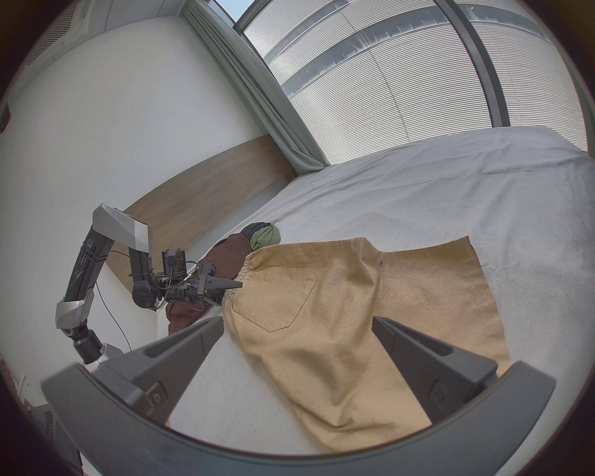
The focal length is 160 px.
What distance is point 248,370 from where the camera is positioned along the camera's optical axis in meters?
0.20

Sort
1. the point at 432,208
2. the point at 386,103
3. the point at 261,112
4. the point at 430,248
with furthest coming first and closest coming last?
the point at 261,112
the point at 386,103
the point at 432,208
the point at 430,248

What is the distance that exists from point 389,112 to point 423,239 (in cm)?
108.3

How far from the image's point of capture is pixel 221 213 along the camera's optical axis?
0.97 metres

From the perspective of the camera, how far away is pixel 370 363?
138 millimetres

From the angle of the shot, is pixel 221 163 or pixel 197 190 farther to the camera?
pixel 221 163

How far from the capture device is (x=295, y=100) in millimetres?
1016

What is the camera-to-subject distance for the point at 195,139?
0.88 metres

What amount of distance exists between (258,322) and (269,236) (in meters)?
0.32

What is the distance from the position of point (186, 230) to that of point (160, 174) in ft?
1.25

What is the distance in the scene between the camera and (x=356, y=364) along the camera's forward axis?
13.7cm

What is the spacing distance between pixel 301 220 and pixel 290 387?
0.48 m

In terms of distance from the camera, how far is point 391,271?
0.686 feet

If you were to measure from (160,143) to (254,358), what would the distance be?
4.011 feet

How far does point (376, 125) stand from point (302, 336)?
1268 mm

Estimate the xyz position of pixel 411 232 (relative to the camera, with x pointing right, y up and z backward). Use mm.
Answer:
(207, 10, -254)

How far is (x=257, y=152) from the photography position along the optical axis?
116.9 centimetres

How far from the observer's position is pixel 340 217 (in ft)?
1.43

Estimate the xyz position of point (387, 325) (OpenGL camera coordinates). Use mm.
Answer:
(49, -47, -74)

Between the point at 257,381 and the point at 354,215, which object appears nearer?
the point at 257,381

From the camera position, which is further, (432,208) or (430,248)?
(432,208)

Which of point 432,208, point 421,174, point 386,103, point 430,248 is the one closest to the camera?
point 430,248

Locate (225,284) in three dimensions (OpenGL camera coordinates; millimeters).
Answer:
(-141, -92, -298)
